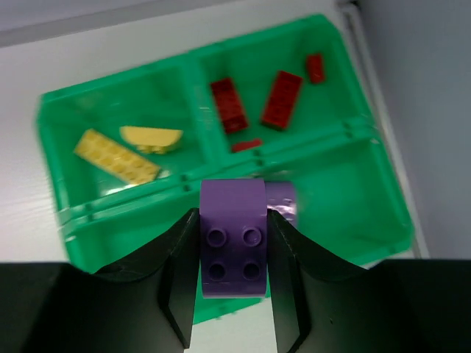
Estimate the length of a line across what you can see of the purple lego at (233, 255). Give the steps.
Physical size ~ 5.4 cm
Opposite edges: (233, 179), (233, 297)
Apparent size = 297 - 179 = 118 px
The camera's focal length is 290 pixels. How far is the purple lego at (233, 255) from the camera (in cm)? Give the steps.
Depth = focal length * physical size / apparent size = 290 * 5.4 / 118 = 13.3 cm
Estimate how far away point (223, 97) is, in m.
0.329
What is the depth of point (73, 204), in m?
0.293
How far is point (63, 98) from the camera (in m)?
0.269
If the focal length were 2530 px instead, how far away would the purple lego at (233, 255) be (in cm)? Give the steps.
Depth = focal length * physical size / apparent size = 2530 * 5.4 / 118 = 115.8 cm
